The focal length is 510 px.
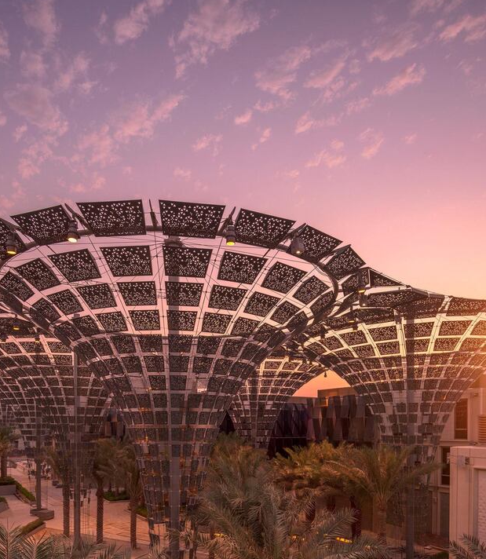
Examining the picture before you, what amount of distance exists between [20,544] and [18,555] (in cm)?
37

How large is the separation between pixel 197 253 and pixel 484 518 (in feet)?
35.6

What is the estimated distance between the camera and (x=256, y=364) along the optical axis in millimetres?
19308

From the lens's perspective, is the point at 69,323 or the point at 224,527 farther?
the point at 69,323

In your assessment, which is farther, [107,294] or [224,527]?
[107,294]

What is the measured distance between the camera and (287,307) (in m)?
18.6

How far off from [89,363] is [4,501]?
26332 mm

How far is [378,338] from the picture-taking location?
1078 inches

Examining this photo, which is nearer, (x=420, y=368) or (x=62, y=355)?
(x=420, y=368)

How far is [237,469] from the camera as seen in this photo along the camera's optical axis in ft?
63.0

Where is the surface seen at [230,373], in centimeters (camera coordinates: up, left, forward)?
(-346, 46, 1849)

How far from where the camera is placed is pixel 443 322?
24961 millimetres

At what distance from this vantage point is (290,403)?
48.2 m

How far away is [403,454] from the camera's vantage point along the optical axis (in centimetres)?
2067

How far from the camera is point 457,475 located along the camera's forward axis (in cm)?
1316

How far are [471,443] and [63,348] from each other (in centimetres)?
2507

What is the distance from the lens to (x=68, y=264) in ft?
54.2

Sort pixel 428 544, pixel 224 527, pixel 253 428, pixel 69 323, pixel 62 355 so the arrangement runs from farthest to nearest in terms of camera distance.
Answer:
pixel 253 428, pixel 62 355, pixel 428 544, pixel 69 323, pixel 224 527

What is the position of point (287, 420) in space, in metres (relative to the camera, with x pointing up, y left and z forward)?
(-13.18, -4.19, 46.60)

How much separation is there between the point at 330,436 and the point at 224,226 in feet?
103

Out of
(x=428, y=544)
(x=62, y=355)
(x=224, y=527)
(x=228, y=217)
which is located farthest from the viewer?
(x=62, y=355)

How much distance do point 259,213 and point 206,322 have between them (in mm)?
4441

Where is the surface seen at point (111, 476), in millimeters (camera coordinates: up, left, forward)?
(-10087, 6722, 25629)
